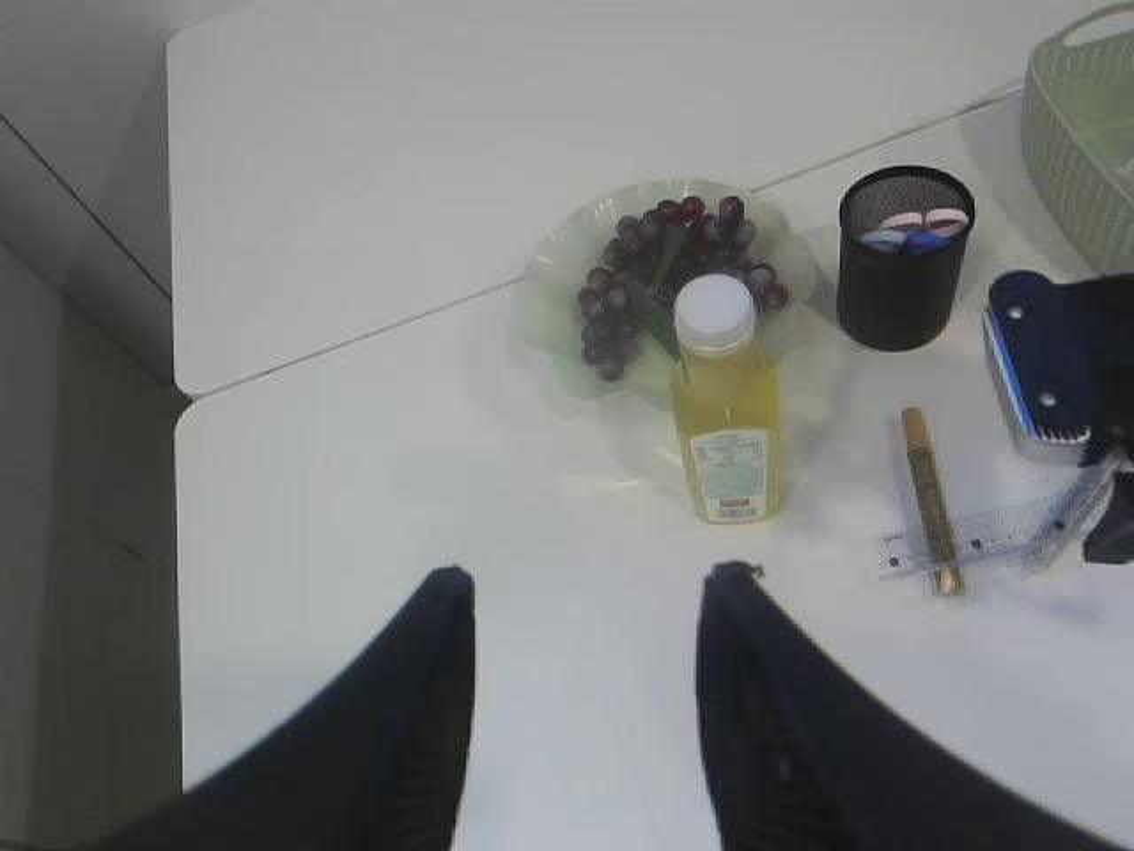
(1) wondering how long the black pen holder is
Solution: 127 millimeters
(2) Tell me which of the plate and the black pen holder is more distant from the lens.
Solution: the plate
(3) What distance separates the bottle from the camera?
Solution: 473 millimeters
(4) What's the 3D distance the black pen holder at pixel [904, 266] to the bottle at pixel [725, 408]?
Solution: 176 millimeters
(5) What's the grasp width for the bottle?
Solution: 60 millimeters
